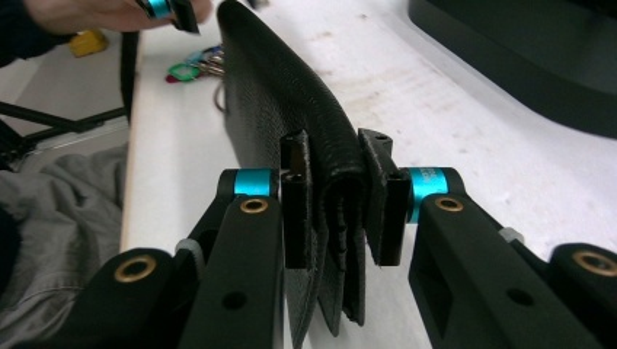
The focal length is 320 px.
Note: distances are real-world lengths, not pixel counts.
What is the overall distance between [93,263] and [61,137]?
1702mm

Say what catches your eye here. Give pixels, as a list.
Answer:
- folded wallet (277, 93)

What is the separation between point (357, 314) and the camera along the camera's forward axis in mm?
111

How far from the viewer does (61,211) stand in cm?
35.1

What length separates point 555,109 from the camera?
0.202 m

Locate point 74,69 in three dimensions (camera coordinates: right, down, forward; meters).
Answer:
(-1.574, -0.716, 2.116)

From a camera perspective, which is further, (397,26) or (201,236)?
(397,26)

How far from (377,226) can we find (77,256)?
34.6cm

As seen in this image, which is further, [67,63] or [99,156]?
[67,63]

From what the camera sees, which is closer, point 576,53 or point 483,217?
point 483,217

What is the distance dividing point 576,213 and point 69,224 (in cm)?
43.0

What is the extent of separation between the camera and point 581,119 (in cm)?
19.3

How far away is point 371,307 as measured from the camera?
153mm

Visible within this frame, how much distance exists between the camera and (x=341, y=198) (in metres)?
0.092

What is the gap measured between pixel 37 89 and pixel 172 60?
2.313 metres

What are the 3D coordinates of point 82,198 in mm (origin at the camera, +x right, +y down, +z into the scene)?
(-269, 28, 373)

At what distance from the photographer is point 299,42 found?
33.7 centimetres

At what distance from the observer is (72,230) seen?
32.8 centimetres
